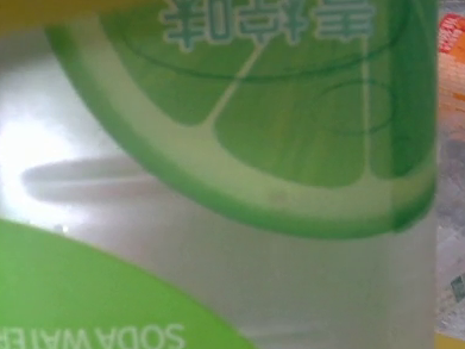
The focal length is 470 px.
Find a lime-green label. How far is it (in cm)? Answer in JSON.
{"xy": [269, 86], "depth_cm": 4.5}
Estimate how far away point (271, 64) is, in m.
0.045
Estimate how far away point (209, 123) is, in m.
0.045
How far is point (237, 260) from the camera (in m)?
0.046
